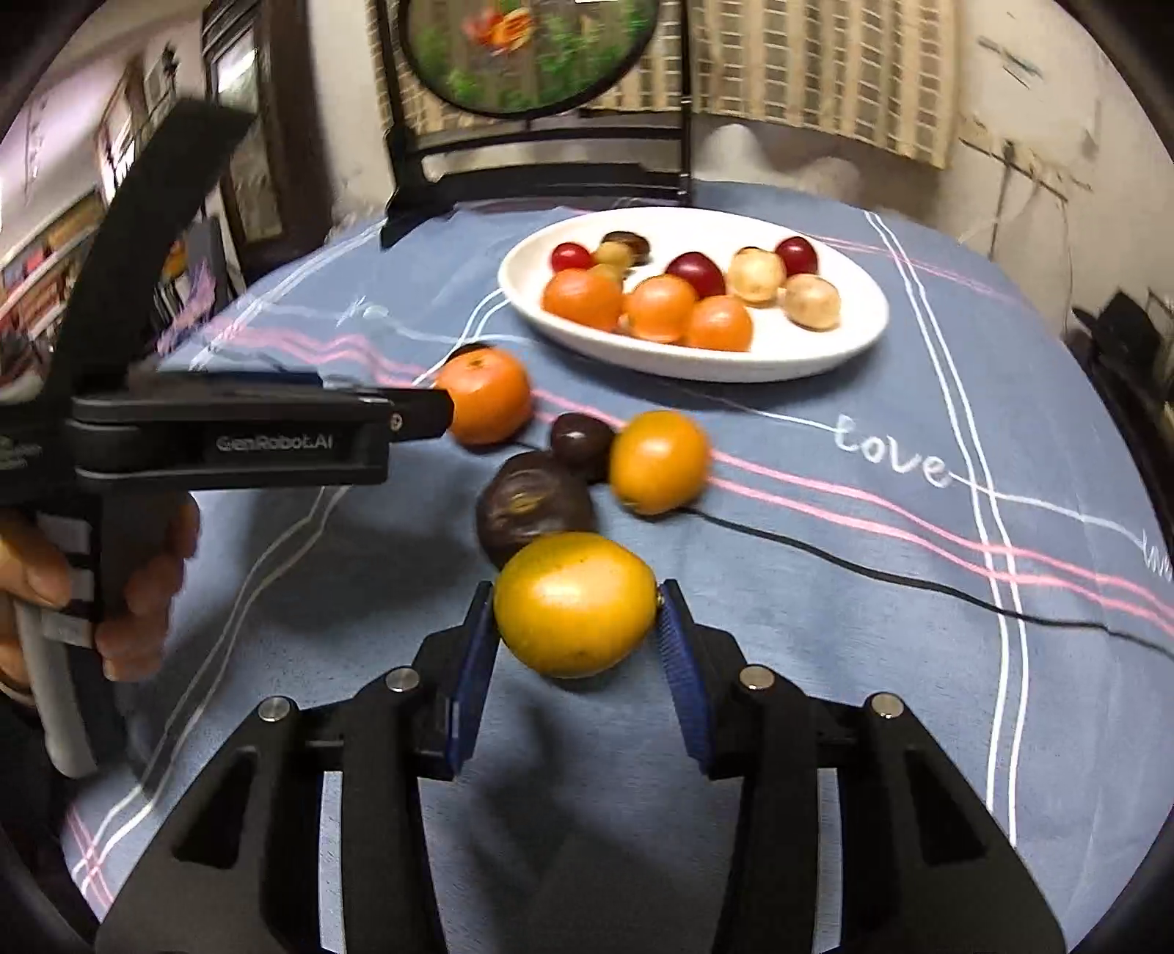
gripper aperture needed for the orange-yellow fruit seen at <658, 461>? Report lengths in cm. ~3.8 cm
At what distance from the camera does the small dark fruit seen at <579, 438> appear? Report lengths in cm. ~17.4 cm
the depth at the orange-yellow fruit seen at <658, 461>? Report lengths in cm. ~15.6 cm
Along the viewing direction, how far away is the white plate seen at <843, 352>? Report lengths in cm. ~18.3 cm
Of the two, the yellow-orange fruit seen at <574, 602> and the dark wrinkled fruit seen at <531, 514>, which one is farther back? the dark wrinkled fruit
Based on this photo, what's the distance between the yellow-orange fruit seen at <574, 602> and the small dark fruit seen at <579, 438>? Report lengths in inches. ~3.4 in
